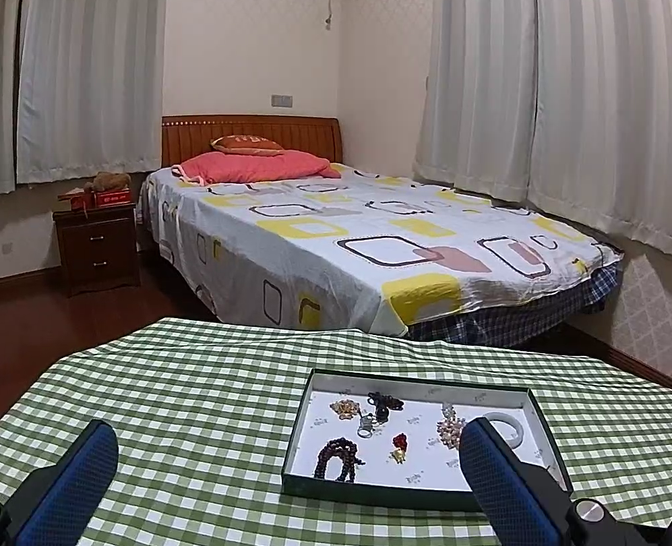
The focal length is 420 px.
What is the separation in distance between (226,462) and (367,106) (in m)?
2.80

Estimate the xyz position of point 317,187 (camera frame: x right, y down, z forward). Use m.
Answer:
(-0.087, -0.437, 2.079)

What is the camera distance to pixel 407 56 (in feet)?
7.93

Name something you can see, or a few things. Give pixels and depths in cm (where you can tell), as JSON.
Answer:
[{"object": "red pendant", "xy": [402, 445], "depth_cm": 47.0}, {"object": "dark bead bracelet", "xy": [341, 451]}, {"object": "dark-rimmed tray", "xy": [417, 388], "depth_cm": 55.8}]

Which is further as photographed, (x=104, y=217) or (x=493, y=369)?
(x=104, y=217)

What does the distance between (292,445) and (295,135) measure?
272.3 centimetres

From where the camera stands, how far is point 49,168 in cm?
186.4

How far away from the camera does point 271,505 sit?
1.221 feet

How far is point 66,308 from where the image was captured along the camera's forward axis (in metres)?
1.80

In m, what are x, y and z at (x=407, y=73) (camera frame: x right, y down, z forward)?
(0.488, -1.300, 2.458)

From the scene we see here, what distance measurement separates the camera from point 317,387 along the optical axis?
0.57 metres

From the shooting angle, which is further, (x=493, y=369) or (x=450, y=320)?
(x=450, y=320)

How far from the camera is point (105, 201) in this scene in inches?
77.33

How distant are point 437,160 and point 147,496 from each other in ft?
7.41

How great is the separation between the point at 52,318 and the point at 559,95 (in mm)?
2658

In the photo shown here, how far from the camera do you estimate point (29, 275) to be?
201.3 cm

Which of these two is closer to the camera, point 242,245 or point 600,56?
point 242,245

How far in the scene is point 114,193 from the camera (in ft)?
6.55
